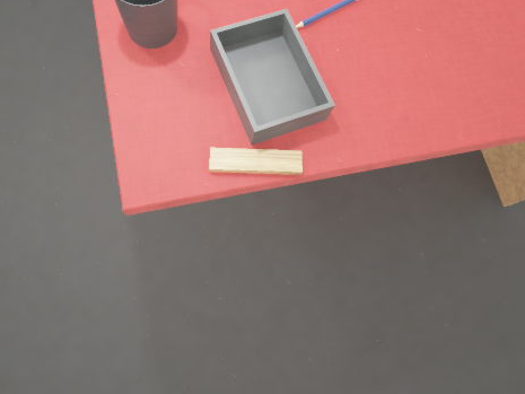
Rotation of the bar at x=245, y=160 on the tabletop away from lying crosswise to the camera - 0°
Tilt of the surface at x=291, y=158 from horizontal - 0°
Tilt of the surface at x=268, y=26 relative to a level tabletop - 90°
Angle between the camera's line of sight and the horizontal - 72°
